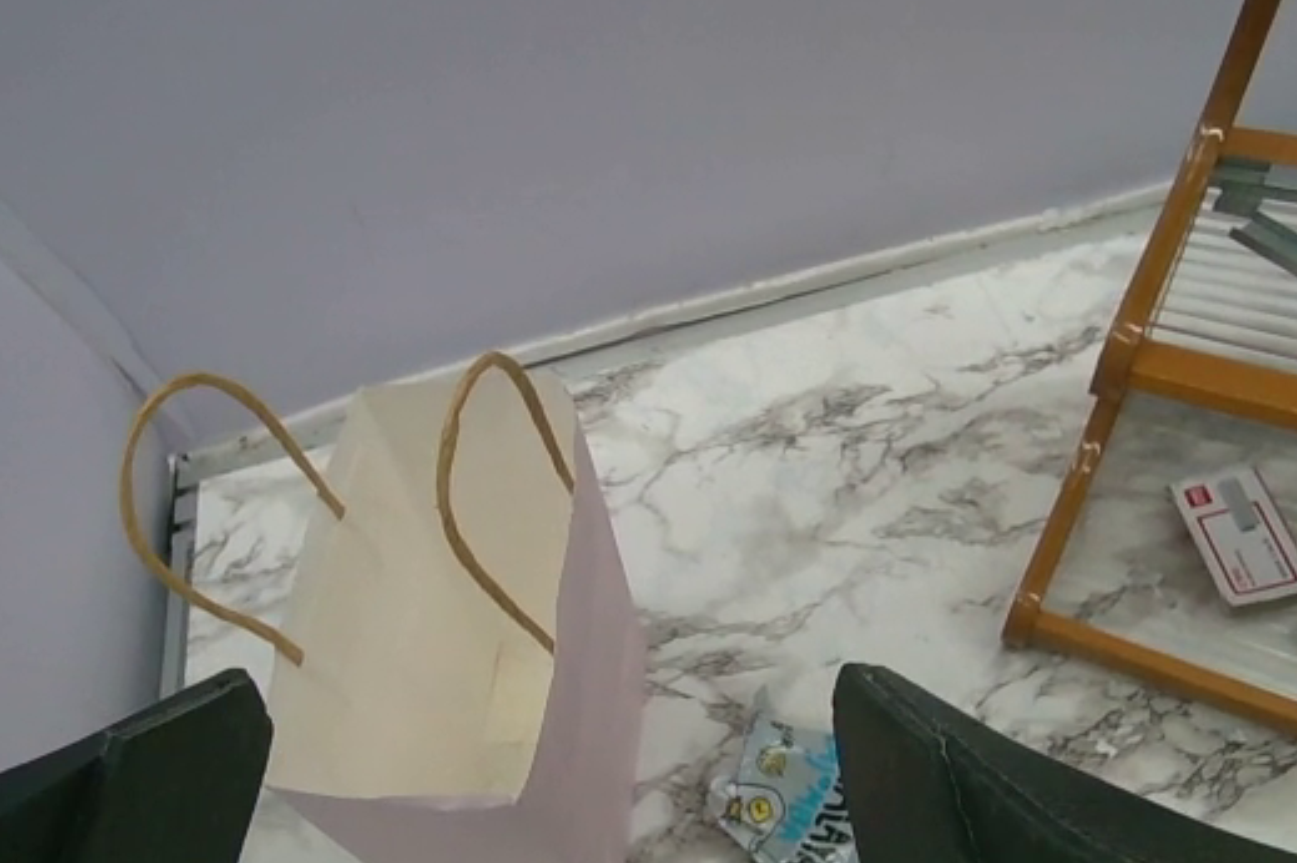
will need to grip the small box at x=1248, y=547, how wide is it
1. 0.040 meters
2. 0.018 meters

1.

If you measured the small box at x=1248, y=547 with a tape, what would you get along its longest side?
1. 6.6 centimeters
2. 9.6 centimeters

1.

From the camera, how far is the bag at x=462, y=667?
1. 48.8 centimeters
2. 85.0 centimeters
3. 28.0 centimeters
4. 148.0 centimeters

1.

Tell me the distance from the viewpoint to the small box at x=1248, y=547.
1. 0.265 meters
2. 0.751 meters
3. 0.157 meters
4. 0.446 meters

4.

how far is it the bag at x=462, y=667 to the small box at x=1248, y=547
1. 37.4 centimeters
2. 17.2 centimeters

1.

